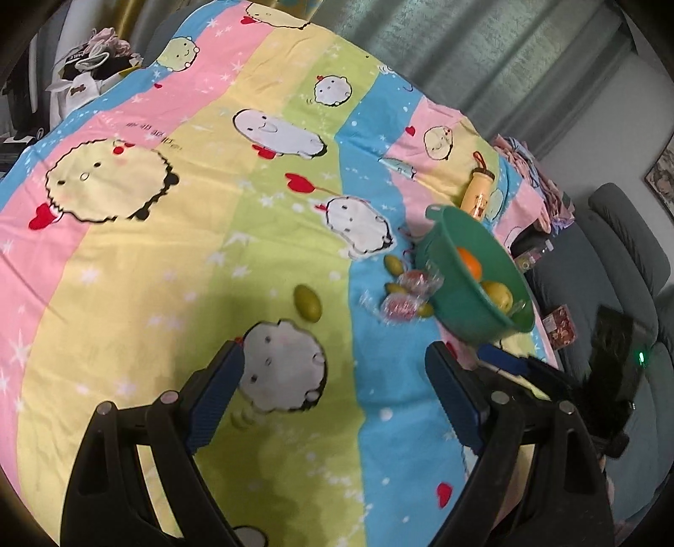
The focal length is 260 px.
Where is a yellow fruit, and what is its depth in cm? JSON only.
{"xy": [497, 291], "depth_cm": 32.7}
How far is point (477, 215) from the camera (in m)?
0.570
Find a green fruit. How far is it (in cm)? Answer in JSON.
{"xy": [307, 302], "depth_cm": 19.8}
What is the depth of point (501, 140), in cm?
71.6
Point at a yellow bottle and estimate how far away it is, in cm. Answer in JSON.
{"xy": [476, 198], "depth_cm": 56.5}
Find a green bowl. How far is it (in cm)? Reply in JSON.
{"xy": [469, 314], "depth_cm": 24.9}
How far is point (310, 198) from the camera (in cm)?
30.0
